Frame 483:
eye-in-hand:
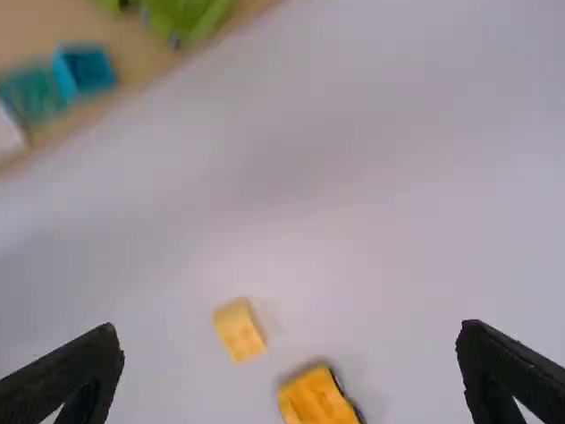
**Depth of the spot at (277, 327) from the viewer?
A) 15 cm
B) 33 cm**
B

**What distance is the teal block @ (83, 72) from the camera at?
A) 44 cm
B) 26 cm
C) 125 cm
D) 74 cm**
B

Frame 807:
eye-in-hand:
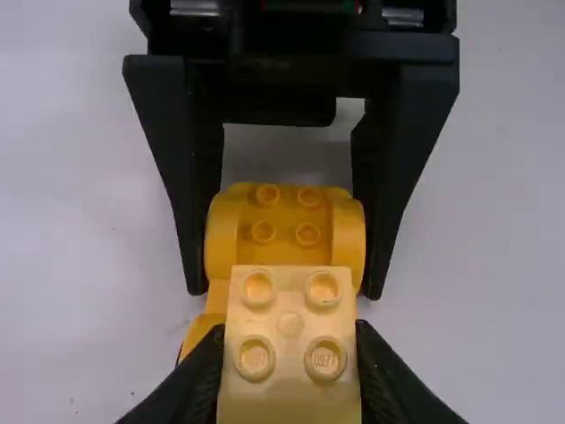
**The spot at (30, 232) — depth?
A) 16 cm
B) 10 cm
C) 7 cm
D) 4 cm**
A

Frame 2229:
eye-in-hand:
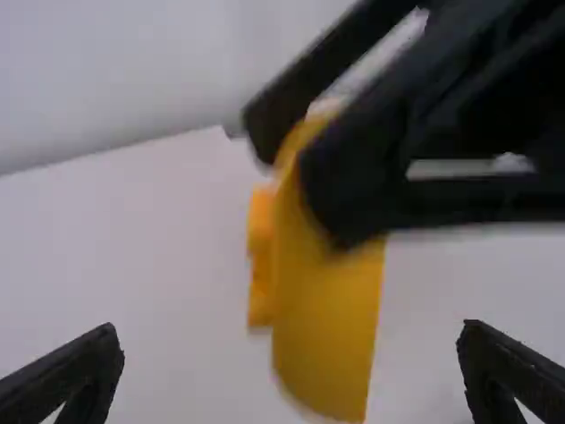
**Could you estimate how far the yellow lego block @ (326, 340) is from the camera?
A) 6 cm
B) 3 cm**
A

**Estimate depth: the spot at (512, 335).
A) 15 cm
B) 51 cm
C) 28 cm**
C

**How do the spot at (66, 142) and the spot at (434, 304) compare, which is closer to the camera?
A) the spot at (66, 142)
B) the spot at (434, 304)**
B

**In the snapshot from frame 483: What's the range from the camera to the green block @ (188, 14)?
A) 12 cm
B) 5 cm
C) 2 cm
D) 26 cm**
D

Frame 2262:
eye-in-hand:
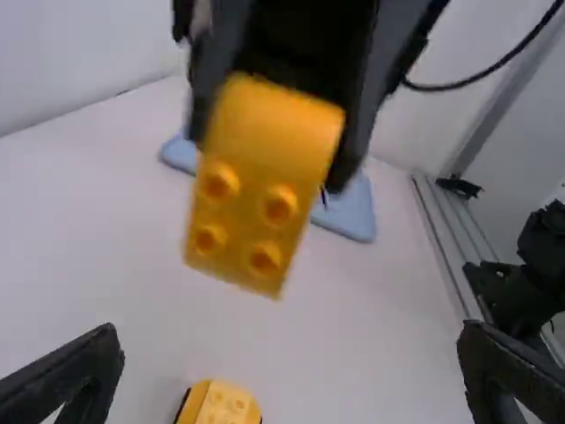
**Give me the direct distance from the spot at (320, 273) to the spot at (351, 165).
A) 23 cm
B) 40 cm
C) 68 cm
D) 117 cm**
B

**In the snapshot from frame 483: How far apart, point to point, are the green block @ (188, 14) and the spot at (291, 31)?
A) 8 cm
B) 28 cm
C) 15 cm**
A

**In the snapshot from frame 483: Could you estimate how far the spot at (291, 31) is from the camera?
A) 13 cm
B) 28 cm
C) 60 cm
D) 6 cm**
B

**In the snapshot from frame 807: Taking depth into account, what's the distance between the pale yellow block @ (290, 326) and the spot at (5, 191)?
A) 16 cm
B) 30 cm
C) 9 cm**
A

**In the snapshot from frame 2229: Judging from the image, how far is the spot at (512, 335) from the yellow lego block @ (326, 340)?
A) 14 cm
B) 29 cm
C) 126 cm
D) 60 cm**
B

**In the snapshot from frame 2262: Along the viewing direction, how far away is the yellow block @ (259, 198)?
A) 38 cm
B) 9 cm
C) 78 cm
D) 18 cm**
B

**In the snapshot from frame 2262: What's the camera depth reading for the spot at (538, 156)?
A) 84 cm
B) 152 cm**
A

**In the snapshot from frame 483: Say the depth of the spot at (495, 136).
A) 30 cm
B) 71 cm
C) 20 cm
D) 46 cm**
A

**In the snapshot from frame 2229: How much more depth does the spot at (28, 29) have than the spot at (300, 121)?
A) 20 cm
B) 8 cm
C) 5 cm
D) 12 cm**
A

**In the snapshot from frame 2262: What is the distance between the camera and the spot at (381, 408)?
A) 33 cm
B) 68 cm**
A

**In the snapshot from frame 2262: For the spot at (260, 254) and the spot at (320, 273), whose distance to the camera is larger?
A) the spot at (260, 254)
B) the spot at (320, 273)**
B

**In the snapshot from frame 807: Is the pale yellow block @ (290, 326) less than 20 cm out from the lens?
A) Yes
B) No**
A

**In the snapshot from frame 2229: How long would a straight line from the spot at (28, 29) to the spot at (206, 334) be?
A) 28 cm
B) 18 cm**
A

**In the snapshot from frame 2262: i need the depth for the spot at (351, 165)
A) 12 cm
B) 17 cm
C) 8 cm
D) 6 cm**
C

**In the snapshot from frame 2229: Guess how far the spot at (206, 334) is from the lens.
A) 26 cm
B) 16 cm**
A

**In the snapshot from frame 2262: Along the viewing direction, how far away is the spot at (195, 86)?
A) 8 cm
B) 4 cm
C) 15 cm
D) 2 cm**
A

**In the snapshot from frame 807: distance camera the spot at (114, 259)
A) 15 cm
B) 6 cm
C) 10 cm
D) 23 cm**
A

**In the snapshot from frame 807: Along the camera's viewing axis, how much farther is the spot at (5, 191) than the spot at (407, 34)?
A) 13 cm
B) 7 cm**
B

